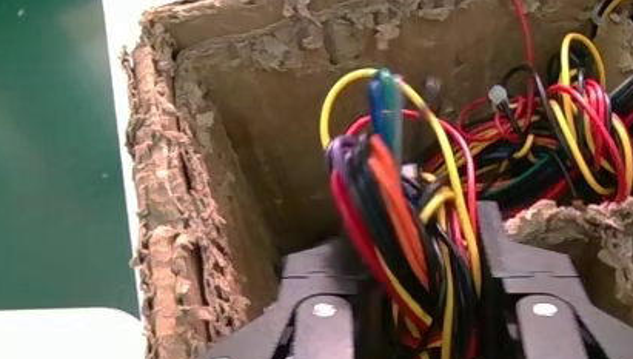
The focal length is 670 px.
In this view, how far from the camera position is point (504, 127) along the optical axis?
0.212 meters

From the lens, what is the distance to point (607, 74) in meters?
0.214

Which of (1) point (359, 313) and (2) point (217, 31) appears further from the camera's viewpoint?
(2) point (217, 31)

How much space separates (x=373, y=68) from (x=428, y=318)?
112 millimetres

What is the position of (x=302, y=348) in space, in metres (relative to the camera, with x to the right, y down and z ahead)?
(-0.002, 0.025, 0.099)

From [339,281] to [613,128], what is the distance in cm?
10.8

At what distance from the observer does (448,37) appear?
217 millimetres

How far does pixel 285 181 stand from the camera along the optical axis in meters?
0.245

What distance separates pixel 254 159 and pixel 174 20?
0.183 ft

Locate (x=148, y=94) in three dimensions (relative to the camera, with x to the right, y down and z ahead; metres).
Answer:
(-0.044, -0.022, 0.184)

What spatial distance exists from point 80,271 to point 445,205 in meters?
1.254

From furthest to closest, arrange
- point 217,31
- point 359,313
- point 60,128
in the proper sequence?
point 60,128 > point 217,31 > point 359,313

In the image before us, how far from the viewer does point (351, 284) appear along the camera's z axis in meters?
0.118

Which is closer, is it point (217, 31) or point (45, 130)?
point (217, 31)

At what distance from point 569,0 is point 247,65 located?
10.6cm

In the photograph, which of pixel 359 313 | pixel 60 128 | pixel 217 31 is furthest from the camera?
pixel 60 128

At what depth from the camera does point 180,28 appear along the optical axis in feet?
0.657

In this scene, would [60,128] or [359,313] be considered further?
[60,128]

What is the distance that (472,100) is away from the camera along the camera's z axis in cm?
23.4

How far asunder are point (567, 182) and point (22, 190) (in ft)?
4.566

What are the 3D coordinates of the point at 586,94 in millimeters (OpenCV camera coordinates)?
(79, -25, 192)

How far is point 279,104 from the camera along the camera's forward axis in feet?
0.728

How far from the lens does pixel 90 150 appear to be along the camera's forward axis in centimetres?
143.6
